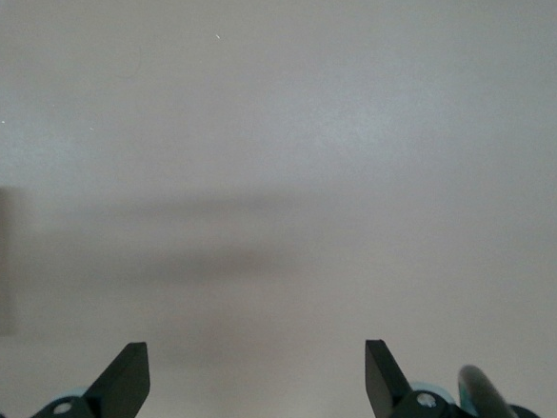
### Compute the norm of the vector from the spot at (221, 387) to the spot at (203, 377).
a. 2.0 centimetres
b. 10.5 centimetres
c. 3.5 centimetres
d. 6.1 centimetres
c. 3.5 centimetres

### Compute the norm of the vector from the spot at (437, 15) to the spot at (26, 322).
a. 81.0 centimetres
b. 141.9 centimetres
a. 81.0 centimetres

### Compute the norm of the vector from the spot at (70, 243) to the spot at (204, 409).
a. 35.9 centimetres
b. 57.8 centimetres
a. 35.9 centimetres

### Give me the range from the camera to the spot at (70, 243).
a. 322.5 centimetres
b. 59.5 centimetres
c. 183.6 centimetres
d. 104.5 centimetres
b. 59.5 centimetres

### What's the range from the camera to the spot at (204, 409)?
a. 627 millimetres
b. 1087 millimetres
a. 627 millimetres

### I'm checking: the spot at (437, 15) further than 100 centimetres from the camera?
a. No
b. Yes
a. No

